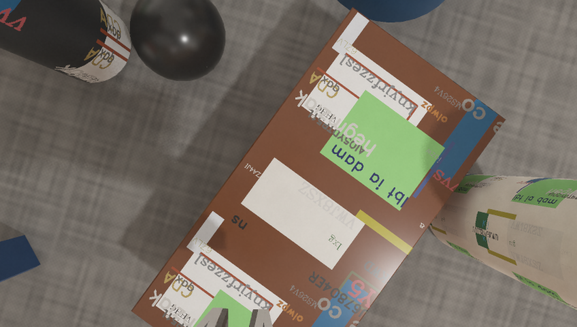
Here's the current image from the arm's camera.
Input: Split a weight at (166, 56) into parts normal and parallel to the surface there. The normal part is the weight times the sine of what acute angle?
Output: ~42 degrees
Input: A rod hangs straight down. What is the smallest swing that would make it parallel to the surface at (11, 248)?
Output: ~0 degrees
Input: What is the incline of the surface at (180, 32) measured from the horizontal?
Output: ~23 degrees
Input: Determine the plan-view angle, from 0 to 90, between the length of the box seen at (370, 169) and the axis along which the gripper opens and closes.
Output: ~55 degrees
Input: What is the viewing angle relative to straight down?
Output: ~1 degree
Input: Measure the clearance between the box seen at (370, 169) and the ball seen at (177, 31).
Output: ~5 cm
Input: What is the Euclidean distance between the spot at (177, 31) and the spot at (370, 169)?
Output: ~13 cm
